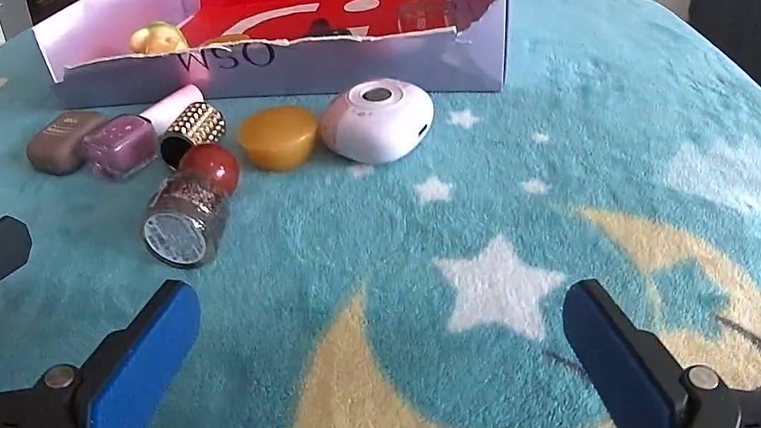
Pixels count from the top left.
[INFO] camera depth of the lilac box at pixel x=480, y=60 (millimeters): 226
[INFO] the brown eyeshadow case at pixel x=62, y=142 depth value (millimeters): 197
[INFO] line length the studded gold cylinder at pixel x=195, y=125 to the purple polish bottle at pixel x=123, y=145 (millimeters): 41
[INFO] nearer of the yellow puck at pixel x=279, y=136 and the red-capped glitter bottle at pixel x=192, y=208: red-capped glitter bottle
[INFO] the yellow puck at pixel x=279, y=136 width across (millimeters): 36
